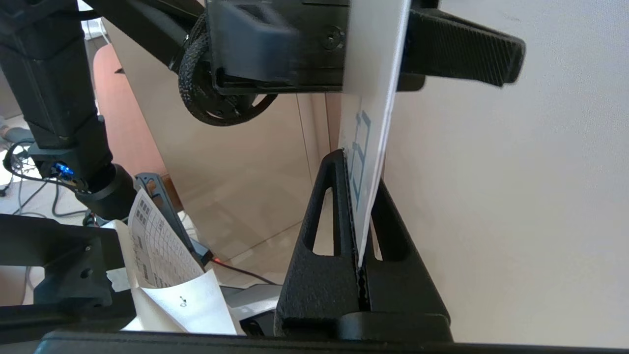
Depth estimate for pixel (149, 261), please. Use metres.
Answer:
0.335 m.
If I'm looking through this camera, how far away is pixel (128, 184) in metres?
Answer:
0.589 m.
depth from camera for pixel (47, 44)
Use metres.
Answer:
0.370 m.
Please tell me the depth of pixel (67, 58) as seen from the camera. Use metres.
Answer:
0.400 m.
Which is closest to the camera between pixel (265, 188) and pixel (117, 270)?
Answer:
Pixel (117, 270).
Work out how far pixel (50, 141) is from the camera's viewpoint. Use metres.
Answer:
0.458 m.
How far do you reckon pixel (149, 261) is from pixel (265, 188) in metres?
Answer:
0.598 m.
